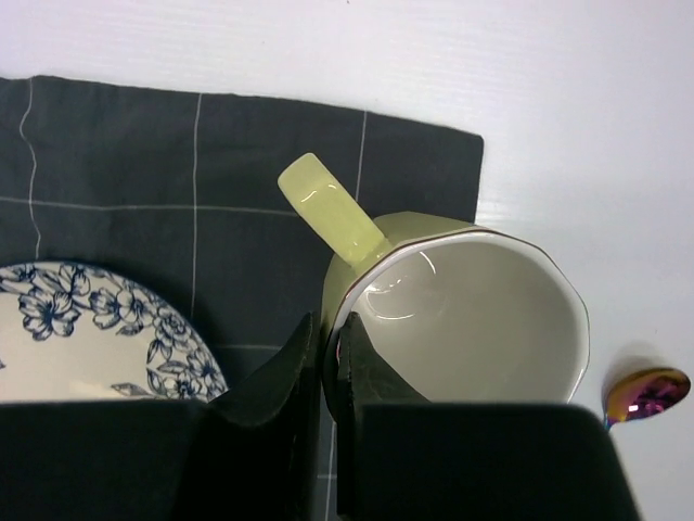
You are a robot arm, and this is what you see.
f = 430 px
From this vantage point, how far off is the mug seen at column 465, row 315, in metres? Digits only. 0.191
